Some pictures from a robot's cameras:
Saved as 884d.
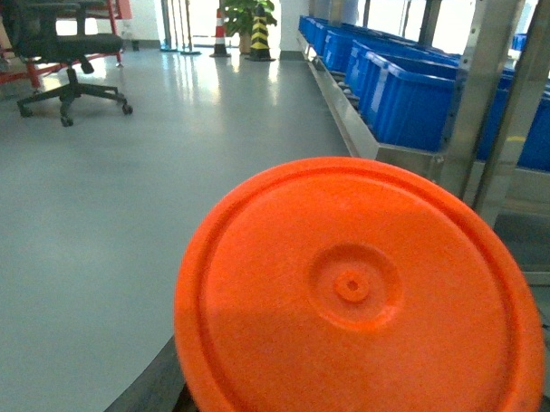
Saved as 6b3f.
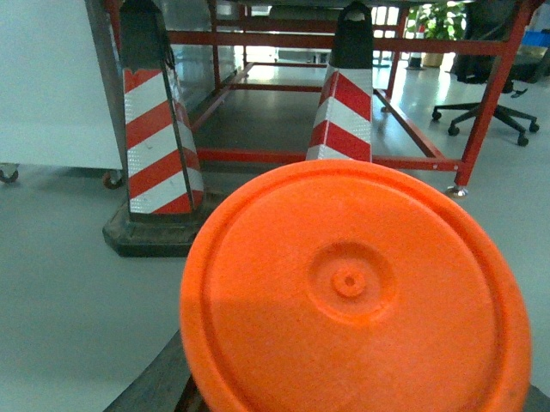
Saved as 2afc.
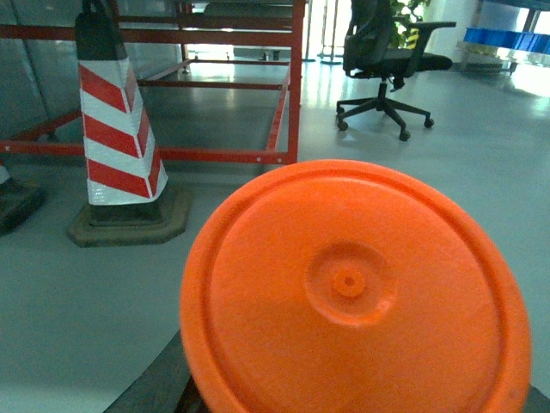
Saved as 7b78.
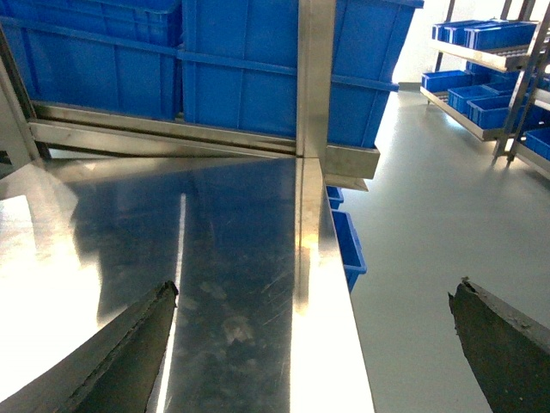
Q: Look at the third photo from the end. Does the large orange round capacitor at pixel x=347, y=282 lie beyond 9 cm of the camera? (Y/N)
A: N
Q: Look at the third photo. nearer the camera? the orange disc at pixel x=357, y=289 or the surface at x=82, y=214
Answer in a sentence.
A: Depth-wise, of the orange disc at pixel x=357, y=289 and the surface at x=82, y=214, the nearer is the orange disc at pixel x=357, y=289.
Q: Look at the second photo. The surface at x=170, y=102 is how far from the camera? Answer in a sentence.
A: Relative to the camera, the surface at x=170, y=102 sits at a depth of 90.8 cm.
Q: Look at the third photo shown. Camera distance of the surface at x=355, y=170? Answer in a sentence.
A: The distance between the lens and the surface at x=355, y=170 is 6.7 cm.
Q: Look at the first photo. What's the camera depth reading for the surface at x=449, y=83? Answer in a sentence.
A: The estimated depth of the surface at x=449, y=83 from the camera is 74.6 cm.
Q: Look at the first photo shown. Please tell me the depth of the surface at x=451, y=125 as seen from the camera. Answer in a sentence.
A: The surface at x=451, y=125 lies at roughly 71.8 cm from the camera.
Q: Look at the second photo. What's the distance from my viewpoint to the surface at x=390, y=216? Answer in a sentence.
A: The distance from the camera to the surface at x=390, y=216 is 6.8 cm.
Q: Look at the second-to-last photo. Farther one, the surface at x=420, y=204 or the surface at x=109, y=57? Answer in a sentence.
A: From the camera's viewpoint, the farther of the surface at x=420, y=204 and the surface at x=109, y=57 is the surface at x=109, y=57.
